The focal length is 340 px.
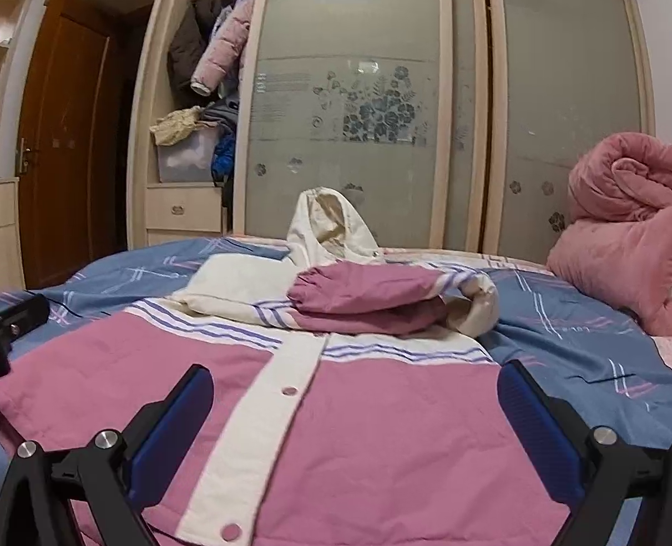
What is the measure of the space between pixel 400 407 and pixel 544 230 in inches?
48.24

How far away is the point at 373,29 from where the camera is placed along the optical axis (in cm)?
109.4

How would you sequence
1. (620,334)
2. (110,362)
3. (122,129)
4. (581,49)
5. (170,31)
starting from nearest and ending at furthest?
(110,362) < (620,334) < (581,49) < (170,31) < (122,129)

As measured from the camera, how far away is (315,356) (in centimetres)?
40.4

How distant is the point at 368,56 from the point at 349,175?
48.9cm

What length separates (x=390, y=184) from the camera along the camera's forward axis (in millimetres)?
1244

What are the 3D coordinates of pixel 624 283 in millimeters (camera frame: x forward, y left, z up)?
(584, -666, -28)

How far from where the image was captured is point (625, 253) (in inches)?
23.90

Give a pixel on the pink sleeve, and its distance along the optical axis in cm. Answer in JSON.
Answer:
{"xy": [368, 297], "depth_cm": 48.0}

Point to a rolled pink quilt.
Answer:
(652, 228)

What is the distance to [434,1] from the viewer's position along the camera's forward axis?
40.12 inches

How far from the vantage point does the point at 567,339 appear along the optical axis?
48.1 centimetres

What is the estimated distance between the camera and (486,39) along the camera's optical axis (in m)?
1.054

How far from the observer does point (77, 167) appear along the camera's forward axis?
5.610 ft

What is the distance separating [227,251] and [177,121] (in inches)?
33.29

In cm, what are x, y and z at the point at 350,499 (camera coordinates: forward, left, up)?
(19.7, -0.7, -15.5)

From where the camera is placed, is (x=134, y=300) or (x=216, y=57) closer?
(x=134, y=300)

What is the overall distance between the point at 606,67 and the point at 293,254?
1563 mm

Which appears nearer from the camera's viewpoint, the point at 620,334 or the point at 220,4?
the point at 620,334
